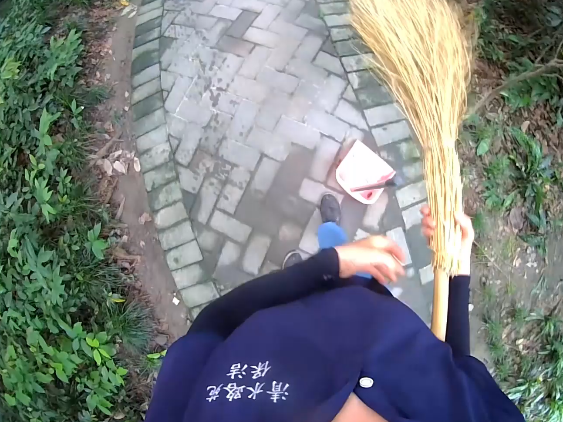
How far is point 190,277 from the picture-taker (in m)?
1.491

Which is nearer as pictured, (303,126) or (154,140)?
(303,126)

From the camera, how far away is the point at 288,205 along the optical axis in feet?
4.590

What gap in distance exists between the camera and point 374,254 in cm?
45.0

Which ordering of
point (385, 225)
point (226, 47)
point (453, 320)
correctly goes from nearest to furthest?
point (453, 320)
point (385, 225)
point (226, 47)

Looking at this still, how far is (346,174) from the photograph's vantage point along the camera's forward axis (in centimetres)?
130.8

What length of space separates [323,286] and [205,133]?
4.280 ft

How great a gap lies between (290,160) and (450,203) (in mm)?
1050

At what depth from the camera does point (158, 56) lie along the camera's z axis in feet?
5.205

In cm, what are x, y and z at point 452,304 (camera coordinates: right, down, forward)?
(29.7, 16.6, 38.0)

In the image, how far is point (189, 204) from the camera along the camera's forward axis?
4.883 feet

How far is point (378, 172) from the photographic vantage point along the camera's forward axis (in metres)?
1.352

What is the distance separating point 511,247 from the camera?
1.348m

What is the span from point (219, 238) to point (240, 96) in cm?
82.6

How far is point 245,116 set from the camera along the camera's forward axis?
1447mm

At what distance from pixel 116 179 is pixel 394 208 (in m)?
1.781

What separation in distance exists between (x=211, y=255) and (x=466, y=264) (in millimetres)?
1289

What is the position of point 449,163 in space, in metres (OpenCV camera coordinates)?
(0.330, -0.098, 0.449)

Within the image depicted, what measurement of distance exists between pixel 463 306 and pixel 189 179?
1441mm

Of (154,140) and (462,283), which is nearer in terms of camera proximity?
(462,283)

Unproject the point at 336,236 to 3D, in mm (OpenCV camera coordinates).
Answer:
(256, 117, 1223)

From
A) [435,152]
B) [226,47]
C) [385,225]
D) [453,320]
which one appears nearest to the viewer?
[453,320]

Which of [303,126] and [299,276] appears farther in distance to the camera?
[303,126]
